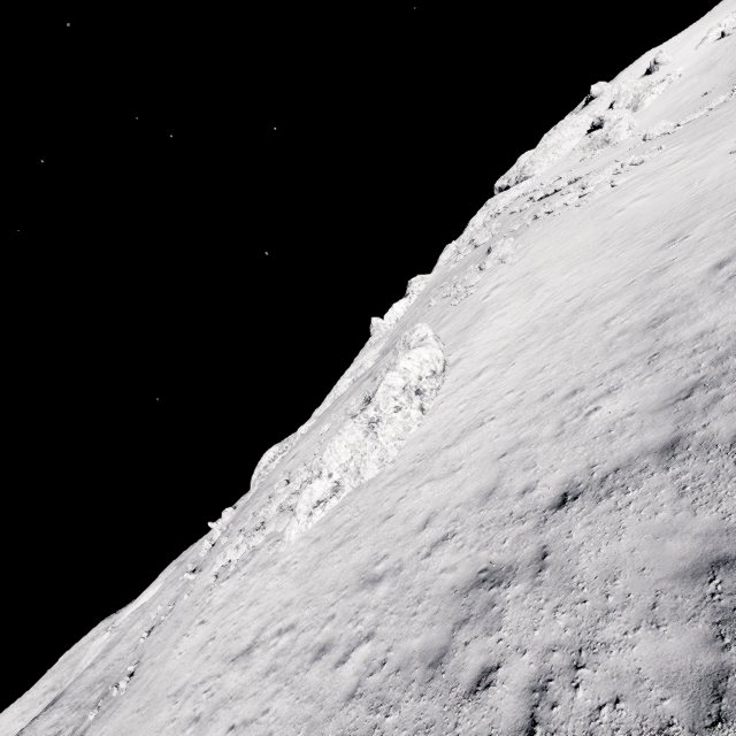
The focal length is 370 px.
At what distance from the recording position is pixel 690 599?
4.62m

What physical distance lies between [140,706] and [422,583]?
14.1 m

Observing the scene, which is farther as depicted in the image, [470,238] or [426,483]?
[470,238]

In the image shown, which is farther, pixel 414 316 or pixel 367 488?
pixel 414 316

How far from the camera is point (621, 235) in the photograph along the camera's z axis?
1888 centimetres

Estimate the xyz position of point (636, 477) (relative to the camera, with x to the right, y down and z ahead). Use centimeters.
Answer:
(499, 204, 684)

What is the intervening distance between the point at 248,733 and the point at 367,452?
9541 mm

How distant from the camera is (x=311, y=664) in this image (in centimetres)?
922

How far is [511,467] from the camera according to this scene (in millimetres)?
9953

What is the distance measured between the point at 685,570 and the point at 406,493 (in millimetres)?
8651

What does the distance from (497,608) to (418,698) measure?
2.01m

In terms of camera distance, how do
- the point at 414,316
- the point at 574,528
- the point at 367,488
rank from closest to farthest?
1. the point at 574,528
2. the point at 367,488
3. the point at 414,316

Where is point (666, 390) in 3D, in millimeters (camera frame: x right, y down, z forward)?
(6703, 504, 8266)

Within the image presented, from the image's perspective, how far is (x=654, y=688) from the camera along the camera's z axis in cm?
417

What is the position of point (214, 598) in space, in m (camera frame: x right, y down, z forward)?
(-7.27, 10.93, 17.44)

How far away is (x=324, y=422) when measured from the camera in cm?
2762

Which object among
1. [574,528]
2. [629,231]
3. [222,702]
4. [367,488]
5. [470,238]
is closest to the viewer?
[574,528]

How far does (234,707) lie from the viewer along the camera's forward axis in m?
10.1

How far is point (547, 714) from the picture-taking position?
472 centimetres

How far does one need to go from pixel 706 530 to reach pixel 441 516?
617 cm

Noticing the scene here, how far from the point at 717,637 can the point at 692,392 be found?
5168mm

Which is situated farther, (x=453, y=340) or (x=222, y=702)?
(x=453, y=340)

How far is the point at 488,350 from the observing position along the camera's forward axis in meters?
18.4
